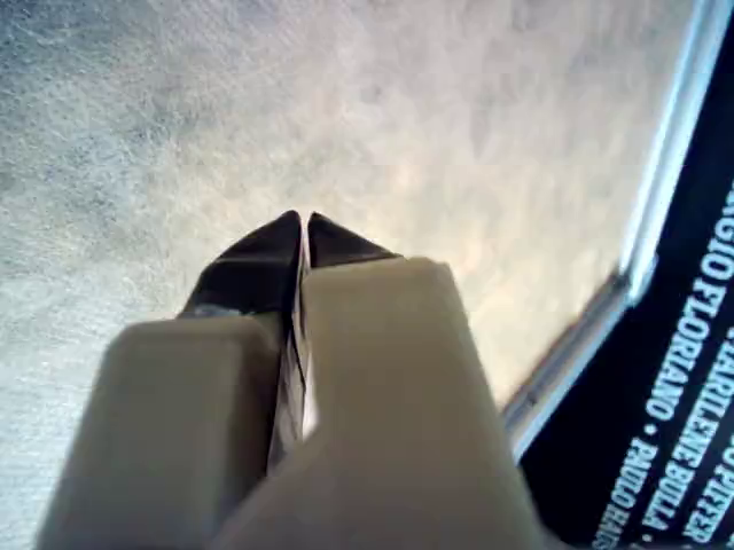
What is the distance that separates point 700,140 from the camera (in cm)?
51.6
